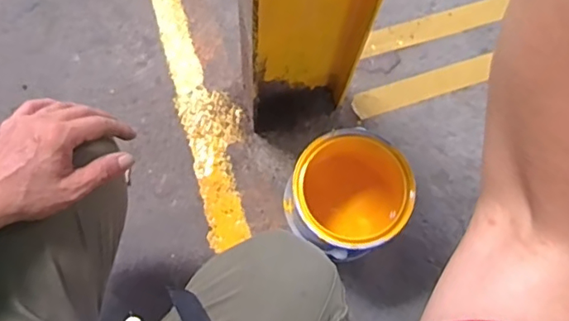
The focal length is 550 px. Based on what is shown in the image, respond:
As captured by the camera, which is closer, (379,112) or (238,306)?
(238,306)

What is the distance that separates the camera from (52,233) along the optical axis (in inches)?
19.79

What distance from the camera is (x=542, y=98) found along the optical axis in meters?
0.234

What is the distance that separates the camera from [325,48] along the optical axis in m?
0.771

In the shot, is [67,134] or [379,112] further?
[379,112]

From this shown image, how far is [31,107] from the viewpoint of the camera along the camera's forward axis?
1.706 ft

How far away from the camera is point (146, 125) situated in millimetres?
918

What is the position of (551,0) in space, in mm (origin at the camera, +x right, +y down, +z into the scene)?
(105, -63, 216)

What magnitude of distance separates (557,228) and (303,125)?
0.682 meters

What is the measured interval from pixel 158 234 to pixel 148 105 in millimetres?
218

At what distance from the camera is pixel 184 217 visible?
88.9 cm

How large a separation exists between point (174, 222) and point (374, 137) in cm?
35.6

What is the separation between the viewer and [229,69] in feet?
3.092

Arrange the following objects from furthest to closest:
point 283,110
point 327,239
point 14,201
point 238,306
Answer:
point 283,110
point 327,239
point 238,306
point 14,201

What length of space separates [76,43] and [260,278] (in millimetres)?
623

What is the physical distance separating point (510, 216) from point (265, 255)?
32.3cm

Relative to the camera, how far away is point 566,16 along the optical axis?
21.3 cm

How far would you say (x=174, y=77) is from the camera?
3.098 ft

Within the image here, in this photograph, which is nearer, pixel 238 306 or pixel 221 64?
pixel 238 306

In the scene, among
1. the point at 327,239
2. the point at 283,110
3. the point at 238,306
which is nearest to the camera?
the point at 238,306

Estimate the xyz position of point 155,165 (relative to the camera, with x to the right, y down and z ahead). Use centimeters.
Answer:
(-21.2, 0.7, 90.3)

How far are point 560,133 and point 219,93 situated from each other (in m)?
0.746

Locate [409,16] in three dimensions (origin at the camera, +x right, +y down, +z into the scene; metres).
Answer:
(0.229, -0.262, 1.003)
